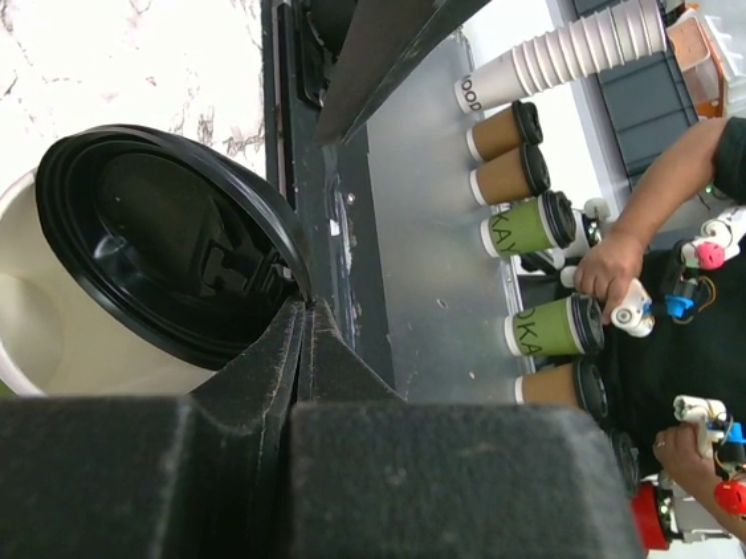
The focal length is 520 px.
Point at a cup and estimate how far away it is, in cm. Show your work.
Pixel: (535, 224)
Endpoints: (480, 230), (572, 217)
Size in pixels = √((572 - 480)² + (230 - 217)²) = 93 px
Real size ≈ 13.2 cm
Depth = focal length · real size / size in pixels = 520 · 13.2 / 93 = 73.8 cm
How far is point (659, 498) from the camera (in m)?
0.916
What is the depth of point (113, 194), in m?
0.156
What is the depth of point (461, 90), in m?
0.894
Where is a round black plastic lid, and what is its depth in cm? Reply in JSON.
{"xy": [525, 111], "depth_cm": 81.9}
